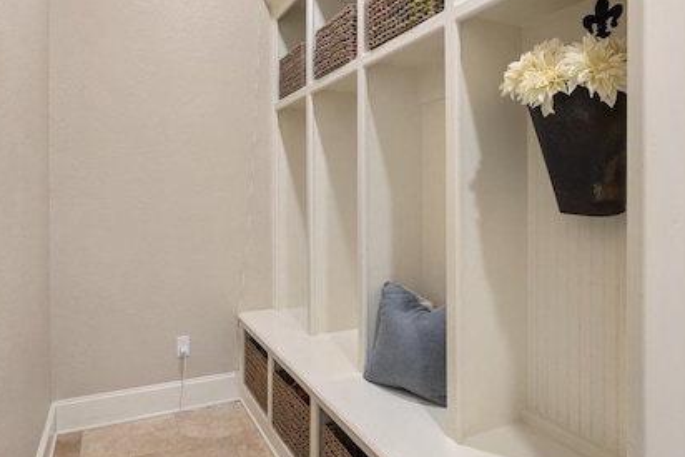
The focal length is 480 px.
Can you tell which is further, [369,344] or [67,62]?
[67,62]

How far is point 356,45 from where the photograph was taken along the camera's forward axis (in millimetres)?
1917

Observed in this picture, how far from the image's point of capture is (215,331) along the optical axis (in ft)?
9.16

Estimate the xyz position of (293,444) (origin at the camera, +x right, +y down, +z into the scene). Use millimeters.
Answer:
(-211, 898, 2085)

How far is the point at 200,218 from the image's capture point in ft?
8.89

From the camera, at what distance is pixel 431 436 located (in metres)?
1.46

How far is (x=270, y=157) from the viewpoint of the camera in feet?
9.38

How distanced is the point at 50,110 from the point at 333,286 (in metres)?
1.66

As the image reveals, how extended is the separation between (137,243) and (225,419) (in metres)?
1.06

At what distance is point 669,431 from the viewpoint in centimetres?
95

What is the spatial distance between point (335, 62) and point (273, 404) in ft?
5.25

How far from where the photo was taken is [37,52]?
1.97m

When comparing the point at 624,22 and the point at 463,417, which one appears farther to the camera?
the point at 463,417

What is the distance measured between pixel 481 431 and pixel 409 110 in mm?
1176

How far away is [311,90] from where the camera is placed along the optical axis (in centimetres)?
230

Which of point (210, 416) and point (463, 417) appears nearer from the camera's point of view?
point (463, 417)

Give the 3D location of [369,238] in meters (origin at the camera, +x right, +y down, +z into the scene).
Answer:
(0.10, 0.03, 1.87)

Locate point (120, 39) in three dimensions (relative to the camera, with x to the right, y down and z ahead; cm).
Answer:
(-117, -100, 243)

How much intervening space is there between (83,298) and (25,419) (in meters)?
0.81

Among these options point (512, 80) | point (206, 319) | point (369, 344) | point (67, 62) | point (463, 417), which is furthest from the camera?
point (206, 319)

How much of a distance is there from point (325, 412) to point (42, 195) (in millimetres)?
1604

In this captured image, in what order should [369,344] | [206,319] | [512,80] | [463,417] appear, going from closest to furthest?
[512,80]
[463,417]
[369,344]
[206,319]

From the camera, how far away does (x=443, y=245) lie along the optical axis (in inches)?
75.8
